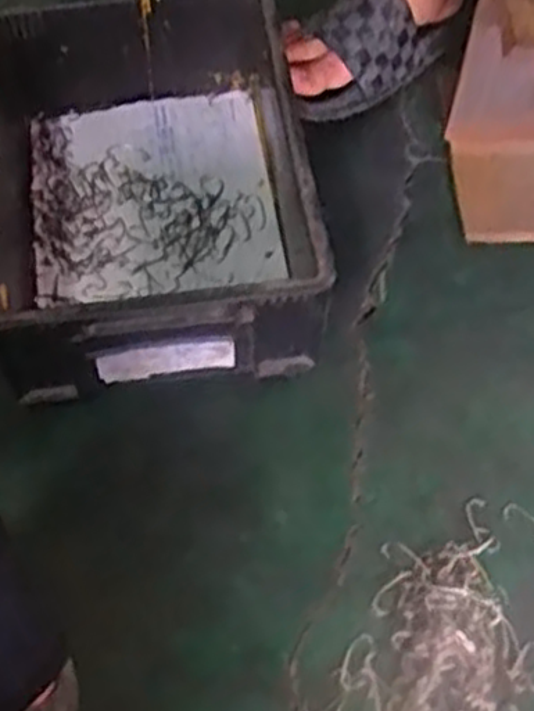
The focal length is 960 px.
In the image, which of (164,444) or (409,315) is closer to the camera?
(164,444)

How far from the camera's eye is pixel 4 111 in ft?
2.864

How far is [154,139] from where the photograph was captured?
89.8 centimetres

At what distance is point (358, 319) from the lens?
0.801 m

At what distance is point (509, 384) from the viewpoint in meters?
0.781

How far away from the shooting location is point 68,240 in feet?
2.732

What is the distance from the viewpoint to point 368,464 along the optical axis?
73.2 centimetres

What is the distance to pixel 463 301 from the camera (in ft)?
2.692

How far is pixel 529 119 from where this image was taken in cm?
87.4

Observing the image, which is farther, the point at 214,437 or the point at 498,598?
the point at 214,437

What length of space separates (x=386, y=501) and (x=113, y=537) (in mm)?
203

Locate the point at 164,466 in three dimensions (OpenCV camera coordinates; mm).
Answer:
(-78, 84, 720)

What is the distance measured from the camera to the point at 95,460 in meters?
0.715

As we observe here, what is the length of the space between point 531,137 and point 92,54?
15.58 inches

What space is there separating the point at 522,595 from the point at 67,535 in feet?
1.059

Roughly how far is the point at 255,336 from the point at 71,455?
0.166m

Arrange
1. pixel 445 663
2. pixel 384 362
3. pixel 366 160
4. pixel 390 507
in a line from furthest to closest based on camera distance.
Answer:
pixel 366 160, pixel 384 362, pixel 390 507, pixel 445 663

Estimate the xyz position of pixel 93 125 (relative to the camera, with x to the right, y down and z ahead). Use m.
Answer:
(-0.162, -0.213, 0.902)

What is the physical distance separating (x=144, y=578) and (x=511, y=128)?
507mm

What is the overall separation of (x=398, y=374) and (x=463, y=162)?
22.7 cm

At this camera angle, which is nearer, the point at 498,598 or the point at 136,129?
the point at 498,598

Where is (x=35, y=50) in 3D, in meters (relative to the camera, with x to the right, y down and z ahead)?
(-0.204, -0.267, 0.852)

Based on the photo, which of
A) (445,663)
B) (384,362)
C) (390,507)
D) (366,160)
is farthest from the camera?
(366,160)
